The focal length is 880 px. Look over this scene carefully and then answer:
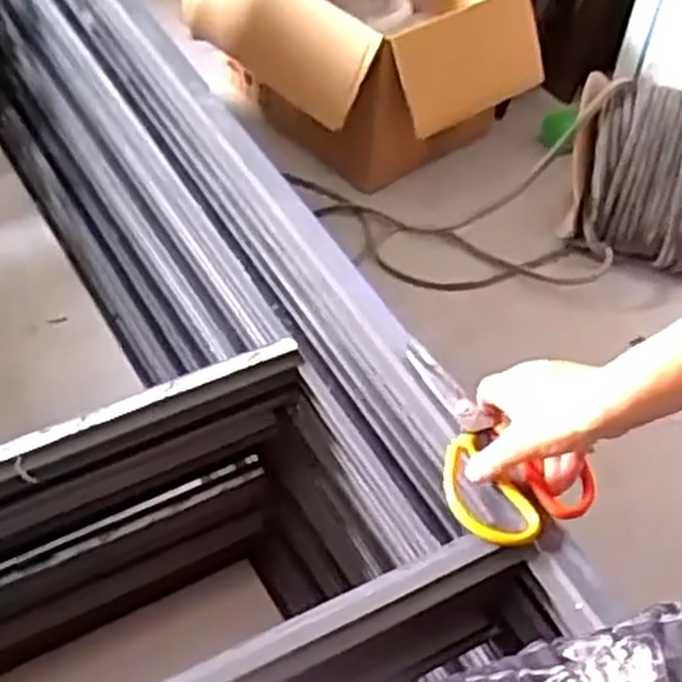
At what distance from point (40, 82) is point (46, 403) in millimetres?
487

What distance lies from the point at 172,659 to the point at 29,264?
70.9 centimetres

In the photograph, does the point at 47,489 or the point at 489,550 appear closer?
the point at 489,550

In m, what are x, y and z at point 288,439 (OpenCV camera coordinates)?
(-0.055, 0.103, 0.906)

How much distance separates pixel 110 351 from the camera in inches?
51.03

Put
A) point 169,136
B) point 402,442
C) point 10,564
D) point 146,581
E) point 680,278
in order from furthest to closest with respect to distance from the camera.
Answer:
point 680,278
point 169,136
point 146,581
point 10,564
point 402,442

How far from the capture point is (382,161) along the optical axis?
159.9 centimetres

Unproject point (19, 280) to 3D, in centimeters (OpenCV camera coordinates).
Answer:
(-48.7, -8.5, 136.8)

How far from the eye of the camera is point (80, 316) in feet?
4.353

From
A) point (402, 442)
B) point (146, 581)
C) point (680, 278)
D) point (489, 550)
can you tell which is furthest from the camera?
point (680, 278)

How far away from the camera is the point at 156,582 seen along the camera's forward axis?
0.936 meters

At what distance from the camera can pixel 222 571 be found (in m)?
0.995

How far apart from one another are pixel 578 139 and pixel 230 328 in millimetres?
636

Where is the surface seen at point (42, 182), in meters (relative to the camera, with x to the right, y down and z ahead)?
(-0.477, -0.244, 1.470)

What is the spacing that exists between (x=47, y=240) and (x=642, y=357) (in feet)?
3.624

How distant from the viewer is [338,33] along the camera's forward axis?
53.87 inches

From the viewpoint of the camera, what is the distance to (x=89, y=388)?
1.265 metres

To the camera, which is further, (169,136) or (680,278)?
(680,278)

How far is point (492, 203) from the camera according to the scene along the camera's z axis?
4.808ft

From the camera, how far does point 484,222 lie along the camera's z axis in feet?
4.804

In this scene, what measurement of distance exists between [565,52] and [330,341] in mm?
1148

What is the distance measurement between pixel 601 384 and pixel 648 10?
105.0cm

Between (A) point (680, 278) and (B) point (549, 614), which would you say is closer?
(B) point (549, 614)
